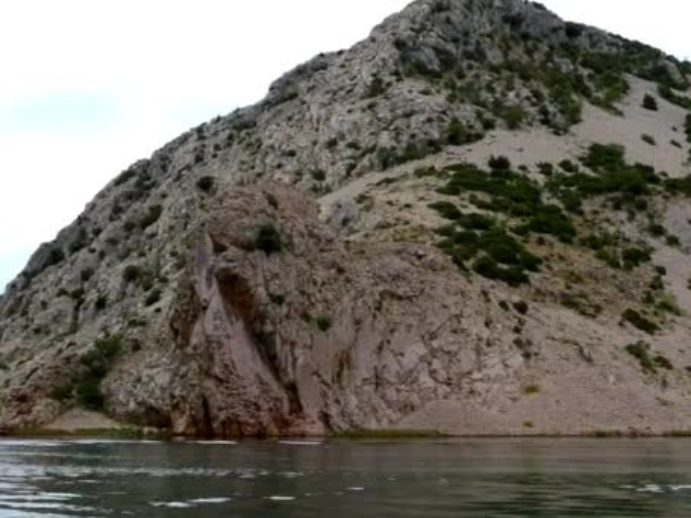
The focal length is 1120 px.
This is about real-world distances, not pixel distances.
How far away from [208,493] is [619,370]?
1922 inches

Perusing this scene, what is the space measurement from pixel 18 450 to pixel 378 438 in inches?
794

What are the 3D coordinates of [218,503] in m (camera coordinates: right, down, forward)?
(-2.75, 5.31, 24.23)

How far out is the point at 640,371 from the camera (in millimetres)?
71835

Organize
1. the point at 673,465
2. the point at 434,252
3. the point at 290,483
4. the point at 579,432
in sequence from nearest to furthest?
the point at 290,483, the point at 673,465, the point at 579,432, the point at 434,252

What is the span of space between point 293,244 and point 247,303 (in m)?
5.80

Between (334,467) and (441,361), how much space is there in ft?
108

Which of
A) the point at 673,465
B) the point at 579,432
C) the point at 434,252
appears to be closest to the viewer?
the point at 673,465

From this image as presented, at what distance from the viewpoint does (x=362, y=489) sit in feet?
90.3

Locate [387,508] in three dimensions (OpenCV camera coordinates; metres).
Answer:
(0.86, 5.15, 23.06)

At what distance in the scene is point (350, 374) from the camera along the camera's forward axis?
6644 centimetres

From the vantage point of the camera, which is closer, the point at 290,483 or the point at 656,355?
the point at 290,483

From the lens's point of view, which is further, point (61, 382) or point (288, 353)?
point (61, 382)

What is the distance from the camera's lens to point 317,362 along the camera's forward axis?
65.4 meters

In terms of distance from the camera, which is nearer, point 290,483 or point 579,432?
point 290,483

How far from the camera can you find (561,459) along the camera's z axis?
41426 mm

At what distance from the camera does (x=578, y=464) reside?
38.6m

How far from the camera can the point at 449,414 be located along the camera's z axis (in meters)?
65.5

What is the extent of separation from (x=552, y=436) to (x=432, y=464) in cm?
2730

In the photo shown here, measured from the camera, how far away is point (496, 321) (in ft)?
237

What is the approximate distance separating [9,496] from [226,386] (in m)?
37.4

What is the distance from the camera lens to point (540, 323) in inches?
2943

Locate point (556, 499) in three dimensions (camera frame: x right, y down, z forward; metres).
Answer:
(4.80, 5.45, 25.30)
